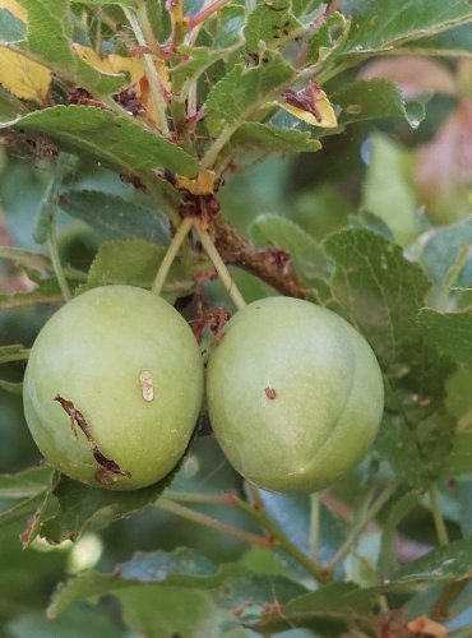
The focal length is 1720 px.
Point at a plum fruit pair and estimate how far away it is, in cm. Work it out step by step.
Position in the image: (161, 378)
Edge pixels: (23, 385), (383, 398)
Apparent span = √((383 − 23)² + (398 − 385)²) = 360 px
Physical span ≈ 5.8 cm
Depth = focal length × physical span / apparent span = 1720 × 5.8 / 360 = 27.7 cm
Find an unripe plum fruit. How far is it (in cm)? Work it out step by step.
Position in the image: (115, 388)
Edge pixels: (102, 485), (125, 286)
Apparent span = √((125 − 102)² + (485 − 286)²) = 200 px
Physical span ≈ 3.2 cm
Depth = focal length × physical span / apparent span = 1720 × 3.2 / 200 = 27.5 cm
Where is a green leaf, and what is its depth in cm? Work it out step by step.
Position in the image: (179, 576)
Edge pixels: (56, 591), (304, 588)
Apparent span = √((304 − 56)² + (591 − 588)²) = 248 px
Physical span ≈ 5.1 cm
Depth = focal length × physical span / apparent span = 1720 × 5.1 / 248 = 35.4 cm
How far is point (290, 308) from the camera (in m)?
0.284
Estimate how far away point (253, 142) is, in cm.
29.0
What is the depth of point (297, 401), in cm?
27.3
